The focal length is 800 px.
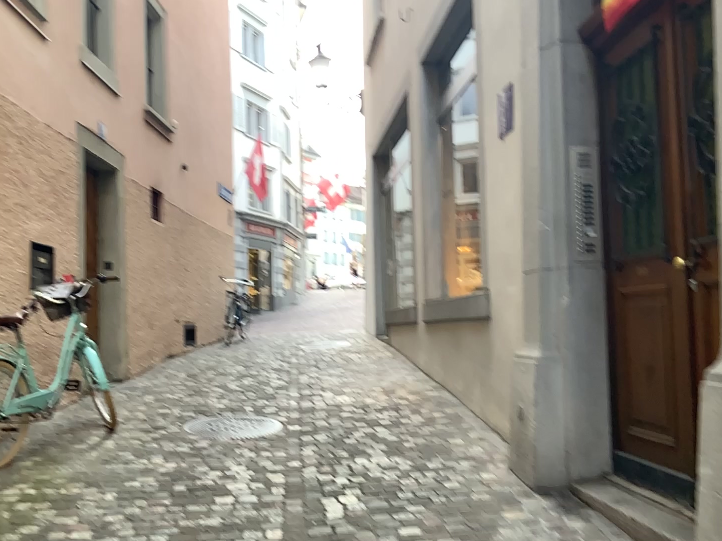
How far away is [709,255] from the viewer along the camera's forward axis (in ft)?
10.6

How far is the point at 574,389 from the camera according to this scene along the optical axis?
404 cm

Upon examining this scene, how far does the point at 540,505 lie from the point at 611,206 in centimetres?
153

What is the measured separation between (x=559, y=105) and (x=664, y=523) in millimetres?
2141

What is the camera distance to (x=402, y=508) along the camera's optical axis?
384 centimetres

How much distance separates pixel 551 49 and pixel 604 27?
0.34 m

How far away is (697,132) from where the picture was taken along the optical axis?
11.1 feet

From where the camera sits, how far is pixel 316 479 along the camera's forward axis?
4.39 meters

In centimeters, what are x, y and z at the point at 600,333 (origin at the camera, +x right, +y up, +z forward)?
(124, -33, 412)

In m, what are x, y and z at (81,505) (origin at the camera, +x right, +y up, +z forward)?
(-1.39, -1.17, 3.91)

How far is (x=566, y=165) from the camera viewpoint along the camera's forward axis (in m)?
4.17

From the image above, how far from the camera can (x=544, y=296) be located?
4.18 metres

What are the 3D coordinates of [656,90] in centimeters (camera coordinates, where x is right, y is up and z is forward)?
(135, 82, 367)

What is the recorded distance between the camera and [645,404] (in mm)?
3828

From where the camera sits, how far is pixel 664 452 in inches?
143
